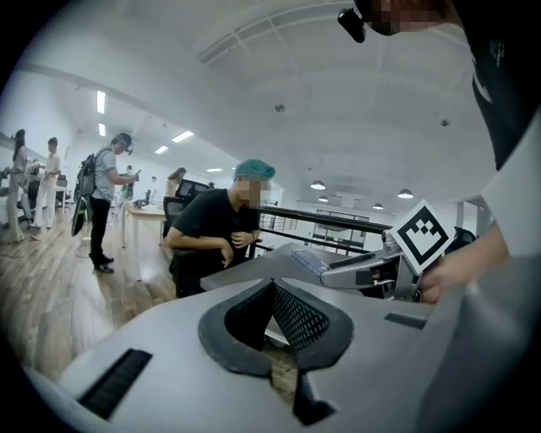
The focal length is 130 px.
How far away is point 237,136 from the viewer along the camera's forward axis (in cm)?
266.4

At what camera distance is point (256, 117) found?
277.8cm

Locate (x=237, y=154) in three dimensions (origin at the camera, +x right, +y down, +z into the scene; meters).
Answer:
(-0.829, -1.529, 2.917)

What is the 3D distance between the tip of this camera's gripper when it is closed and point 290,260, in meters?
0.506

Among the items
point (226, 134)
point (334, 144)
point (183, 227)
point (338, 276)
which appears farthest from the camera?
point (334, 144)

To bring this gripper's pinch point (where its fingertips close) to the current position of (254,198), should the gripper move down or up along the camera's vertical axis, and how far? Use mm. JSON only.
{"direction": "up", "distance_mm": 155}

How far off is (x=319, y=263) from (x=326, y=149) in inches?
185.79

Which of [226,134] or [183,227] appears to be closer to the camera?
[183,227]

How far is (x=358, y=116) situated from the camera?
2.306 metres

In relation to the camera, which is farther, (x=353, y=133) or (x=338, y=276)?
(x=353, y=133)

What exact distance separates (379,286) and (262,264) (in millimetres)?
406

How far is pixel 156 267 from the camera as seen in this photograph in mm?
1260

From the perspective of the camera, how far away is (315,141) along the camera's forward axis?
365.9 cm

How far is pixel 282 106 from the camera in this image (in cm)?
195.6

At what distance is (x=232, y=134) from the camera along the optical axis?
253.4cm

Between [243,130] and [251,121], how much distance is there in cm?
35.7

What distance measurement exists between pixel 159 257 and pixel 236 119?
3042 millimetres

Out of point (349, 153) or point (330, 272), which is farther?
point (349, 153)

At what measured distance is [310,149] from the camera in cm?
407.3

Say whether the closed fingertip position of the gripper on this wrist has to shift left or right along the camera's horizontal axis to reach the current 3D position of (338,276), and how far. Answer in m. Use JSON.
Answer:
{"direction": "right", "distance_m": 0.091}

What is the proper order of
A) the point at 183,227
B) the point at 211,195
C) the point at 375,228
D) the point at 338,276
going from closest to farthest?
the point at 338,276 < the point at 183,227 < the point at 211,195 < the point at 375,228

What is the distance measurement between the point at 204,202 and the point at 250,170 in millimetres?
288

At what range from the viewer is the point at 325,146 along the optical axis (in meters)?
3.777

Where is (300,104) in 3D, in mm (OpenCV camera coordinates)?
(684, -2663, 2432)

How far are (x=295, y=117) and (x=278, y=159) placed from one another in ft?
5.426

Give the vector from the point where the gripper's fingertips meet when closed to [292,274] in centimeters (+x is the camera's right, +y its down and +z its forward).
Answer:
(6.9, 15.8, 32.8)

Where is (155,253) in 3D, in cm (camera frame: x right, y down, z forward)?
(-185.5, 58.9, 158.1)
